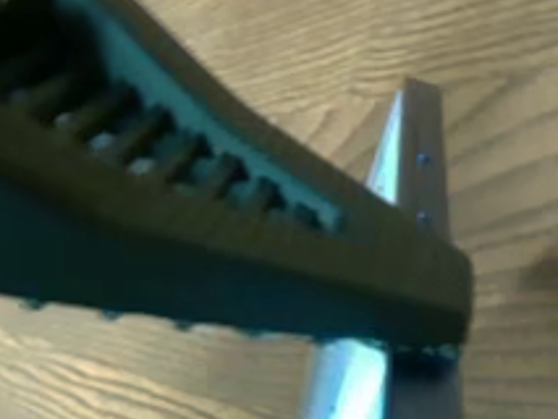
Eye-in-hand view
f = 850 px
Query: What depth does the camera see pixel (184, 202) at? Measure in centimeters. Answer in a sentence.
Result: Its depth is about 7.6 cm.
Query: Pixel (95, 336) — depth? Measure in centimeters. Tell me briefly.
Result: Close to 46.5 cm.
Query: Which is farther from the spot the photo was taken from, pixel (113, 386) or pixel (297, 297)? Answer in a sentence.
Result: Pixel (113, 386) is the farther one.
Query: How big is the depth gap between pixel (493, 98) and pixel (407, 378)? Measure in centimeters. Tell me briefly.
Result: About 18.3 cm further away.
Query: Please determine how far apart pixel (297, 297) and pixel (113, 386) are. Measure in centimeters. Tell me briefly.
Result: Somewhere around 36.9 cm.
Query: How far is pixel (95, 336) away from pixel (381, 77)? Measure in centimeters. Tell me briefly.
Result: Roughly 23.2 cm.
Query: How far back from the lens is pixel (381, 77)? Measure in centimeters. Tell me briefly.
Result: 31.9 cm or so.
